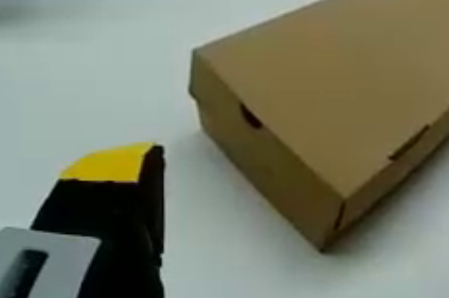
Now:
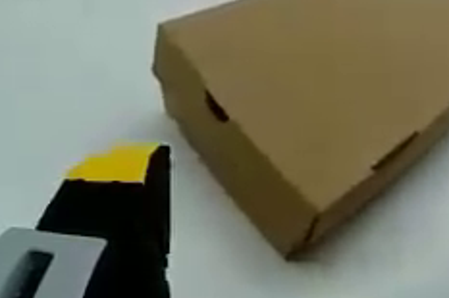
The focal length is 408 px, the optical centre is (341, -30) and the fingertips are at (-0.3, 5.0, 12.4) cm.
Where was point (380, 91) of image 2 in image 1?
[393, 92]
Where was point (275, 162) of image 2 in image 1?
[305, 158]
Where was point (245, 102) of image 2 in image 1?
[276, 110]
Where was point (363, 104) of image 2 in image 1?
[379, 105]
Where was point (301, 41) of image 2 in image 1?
[320, 55]
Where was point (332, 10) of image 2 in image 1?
[345, 26]
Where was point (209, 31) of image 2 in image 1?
[239, 53]
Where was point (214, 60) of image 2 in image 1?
[246, 77]
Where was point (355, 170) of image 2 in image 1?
[376, 161]
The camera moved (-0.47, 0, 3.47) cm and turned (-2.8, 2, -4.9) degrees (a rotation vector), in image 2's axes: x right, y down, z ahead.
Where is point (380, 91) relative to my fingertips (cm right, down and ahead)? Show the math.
In image 1: (393, 92)
Lens distortion: too large to triangulate
Depth ≈ 24.2 cm
Right of the camera ≈ 2.4 cm
Down from the camera ≈ 7.5 cm
Offset = (right, down, depth) − fingertips = (2.4, 7.5, 24.2) − (-0.3, 5.0, 12.4) = (2.7, 2.5, 11.8) cm
If I closed now, would that point be between the fingertips? no
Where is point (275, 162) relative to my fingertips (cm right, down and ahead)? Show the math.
In image 1: (305, 158)
Lens distortion: large, but it mostly cancels out here
With the camera's turn undone = (305, 158) rotated by (2.8, -2, 4.9) degrees = (277, 131)
Shift in y = 131 − 162 = -31 px
Pixels from centre = 131 − (-30) = 161 px
Depth = (focal length × move down − pixels from centre × move ahead) / shift = (408 × 0 − 161 × 3.47) / (-31) = (0 − 558.67) / (-31) = -558.67 / (-31) = 18.0 cm
Right of the camera ≈ -3.2 cm
Down from the camera ≈ 9.3 cm
Offset = (right, down, depth) − fingertips = (-3.2, 9.3, 18.0) − (-0.3, 5.0, 12.4) = (-2.9, 4.3, 5.6) cm
If I closed now, would that point be between the fingertips? no
